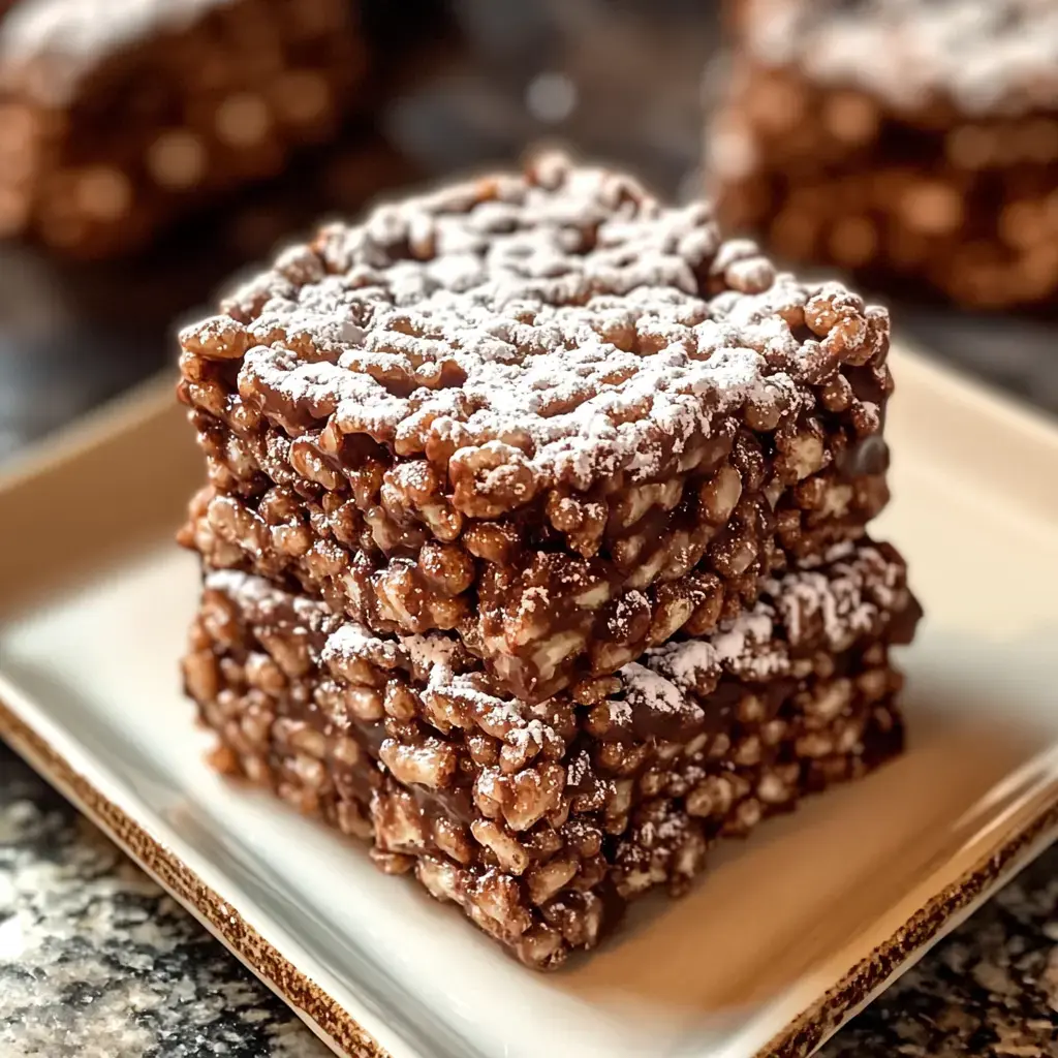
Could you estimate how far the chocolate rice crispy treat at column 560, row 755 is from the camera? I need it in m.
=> 0.248 m from the camera.
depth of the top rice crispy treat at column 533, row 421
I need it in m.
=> Around 0.240 m.
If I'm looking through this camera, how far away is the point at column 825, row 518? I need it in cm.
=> It's 26.4 cm away.
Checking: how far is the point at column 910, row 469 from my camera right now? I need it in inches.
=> Looks like 12.8 in.
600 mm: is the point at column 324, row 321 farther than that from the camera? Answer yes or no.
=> No.
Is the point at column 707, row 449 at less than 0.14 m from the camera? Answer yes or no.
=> No.
